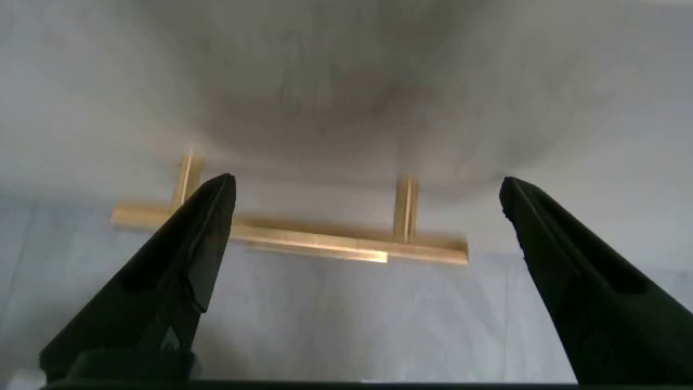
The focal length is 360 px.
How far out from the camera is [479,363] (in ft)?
1.643

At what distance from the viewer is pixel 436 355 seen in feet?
1.649

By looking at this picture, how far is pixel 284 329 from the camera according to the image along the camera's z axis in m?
0.507

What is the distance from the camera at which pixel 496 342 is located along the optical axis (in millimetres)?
500

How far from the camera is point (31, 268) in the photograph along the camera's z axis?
485mm

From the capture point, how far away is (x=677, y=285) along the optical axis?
496 mm

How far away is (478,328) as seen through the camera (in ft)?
1.644

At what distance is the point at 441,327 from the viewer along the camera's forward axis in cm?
50.2

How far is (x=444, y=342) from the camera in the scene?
50.2 centimetres
